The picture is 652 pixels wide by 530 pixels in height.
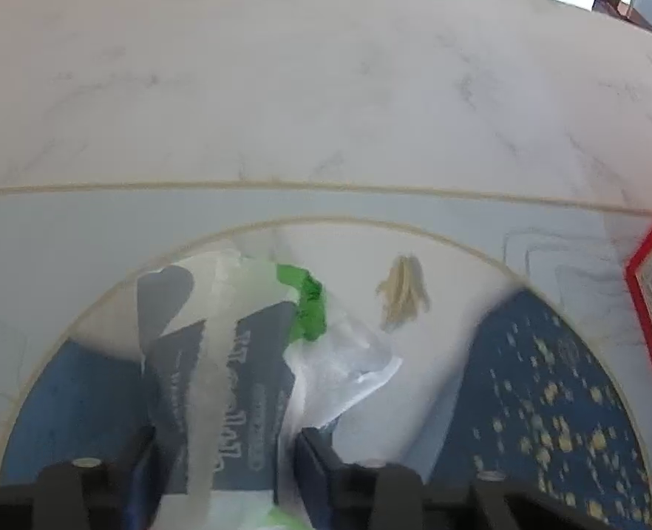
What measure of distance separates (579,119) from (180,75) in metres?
0.25

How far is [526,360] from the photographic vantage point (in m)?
0.21

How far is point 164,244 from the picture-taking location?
226 millimetres

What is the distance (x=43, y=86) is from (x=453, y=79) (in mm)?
254

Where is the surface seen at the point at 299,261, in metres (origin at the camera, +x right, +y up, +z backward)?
(-0.011, 0.002, -0.228)

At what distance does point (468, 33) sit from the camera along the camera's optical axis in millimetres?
377

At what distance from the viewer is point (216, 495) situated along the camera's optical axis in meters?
0.10

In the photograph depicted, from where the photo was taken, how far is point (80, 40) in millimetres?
327

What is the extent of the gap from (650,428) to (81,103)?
330mm

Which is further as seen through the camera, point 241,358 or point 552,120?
point 552,120

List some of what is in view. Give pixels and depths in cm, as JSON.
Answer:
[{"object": "tissue pack", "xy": [222, 389], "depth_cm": 11.3}, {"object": "marble table", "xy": [208, 65], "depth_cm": 31.3}]

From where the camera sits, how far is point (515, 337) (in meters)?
0.22

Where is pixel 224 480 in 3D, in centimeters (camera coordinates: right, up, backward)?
(-2.0, -4.3, -10.4)

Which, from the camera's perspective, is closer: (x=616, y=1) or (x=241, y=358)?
(x=241, y=358)

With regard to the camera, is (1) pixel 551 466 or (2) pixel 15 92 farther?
(2) pixel 15 92

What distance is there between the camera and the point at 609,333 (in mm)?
226

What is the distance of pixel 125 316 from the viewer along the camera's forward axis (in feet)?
0.66

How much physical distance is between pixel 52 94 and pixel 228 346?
24.9 cm
